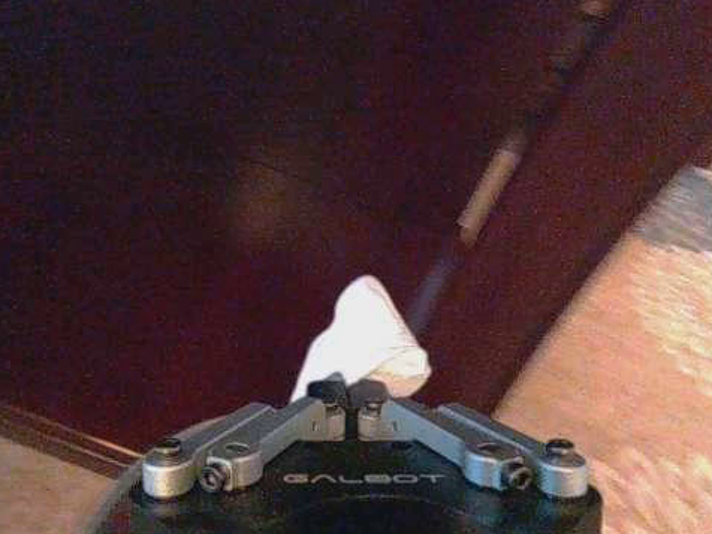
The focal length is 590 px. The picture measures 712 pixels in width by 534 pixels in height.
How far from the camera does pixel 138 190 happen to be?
0.708m

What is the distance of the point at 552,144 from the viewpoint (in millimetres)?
300

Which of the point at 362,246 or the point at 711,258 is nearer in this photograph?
the point at 362,246

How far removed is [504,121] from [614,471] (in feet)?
1.477

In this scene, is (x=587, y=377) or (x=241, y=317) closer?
(x=241, y=317)

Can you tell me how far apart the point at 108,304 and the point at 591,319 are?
2.296ft

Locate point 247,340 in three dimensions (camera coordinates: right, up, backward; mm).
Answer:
(-118, -79, -633)

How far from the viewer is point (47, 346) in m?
0.566

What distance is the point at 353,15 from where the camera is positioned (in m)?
0.626

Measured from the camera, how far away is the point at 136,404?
55.6 cm

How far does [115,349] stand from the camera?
22.98 inches

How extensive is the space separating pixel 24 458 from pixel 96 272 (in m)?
0.201

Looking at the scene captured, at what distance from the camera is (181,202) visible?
717 millimetres

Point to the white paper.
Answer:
[362,335]

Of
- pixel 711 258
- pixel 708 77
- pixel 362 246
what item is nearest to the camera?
pixel 708 77

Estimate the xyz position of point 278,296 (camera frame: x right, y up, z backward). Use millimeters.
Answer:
(-90, -34, -678)

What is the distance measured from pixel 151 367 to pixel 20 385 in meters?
0.122

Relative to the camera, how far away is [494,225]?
342 millimetres
